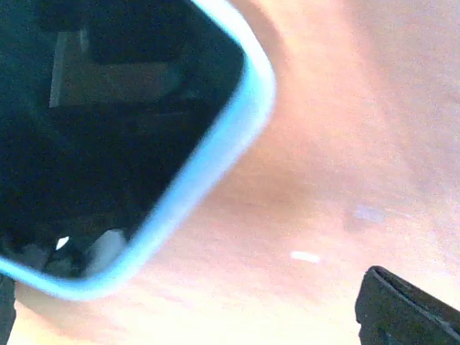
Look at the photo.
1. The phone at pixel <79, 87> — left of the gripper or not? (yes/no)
yes
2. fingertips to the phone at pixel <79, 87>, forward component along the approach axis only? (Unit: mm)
approximately 8 mm
